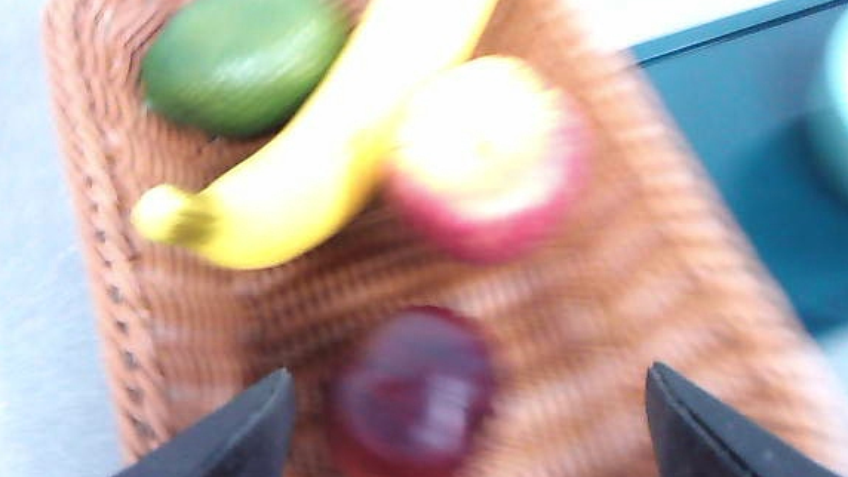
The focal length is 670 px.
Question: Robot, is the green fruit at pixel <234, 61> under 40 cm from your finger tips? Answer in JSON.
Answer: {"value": true}

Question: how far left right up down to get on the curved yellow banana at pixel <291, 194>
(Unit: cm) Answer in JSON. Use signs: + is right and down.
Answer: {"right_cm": -6.2, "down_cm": -0.1}

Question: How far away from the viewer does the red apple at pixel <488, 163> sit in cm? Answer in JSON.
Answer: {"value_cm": 21.8}

